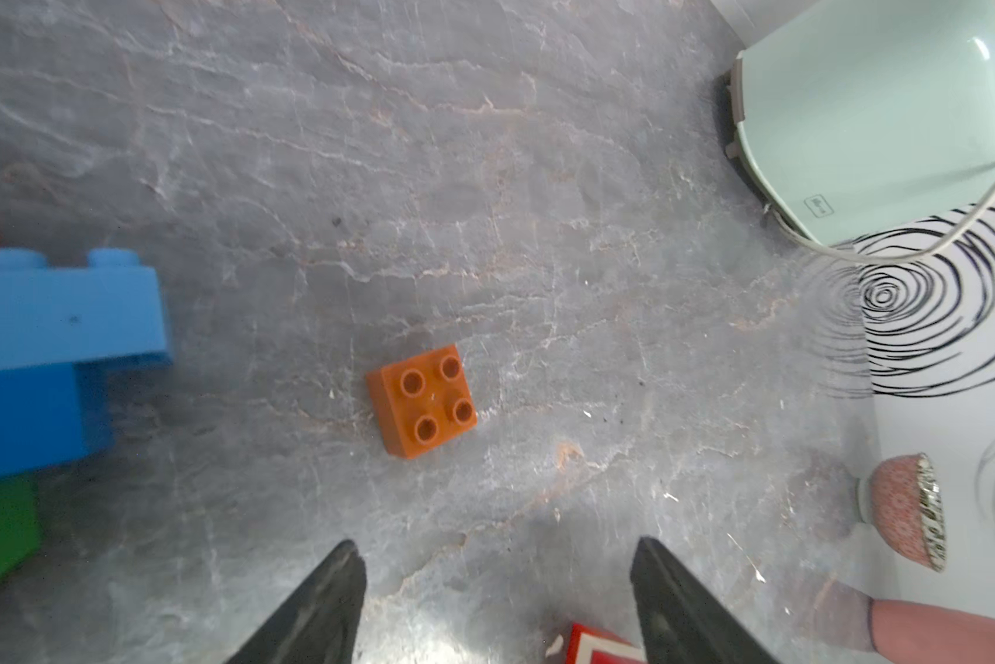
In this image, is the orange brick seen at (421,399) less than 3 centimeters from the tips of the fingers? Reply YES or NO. NO.
